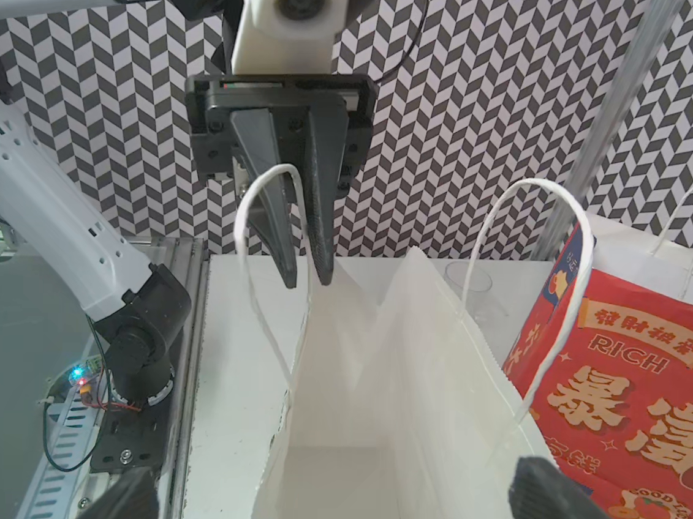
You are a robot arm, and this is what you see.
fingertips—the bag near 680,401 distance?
404 millimetres

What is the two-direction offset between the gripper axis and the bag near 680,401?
right by 306 millimetres, then down by 176 millimetres

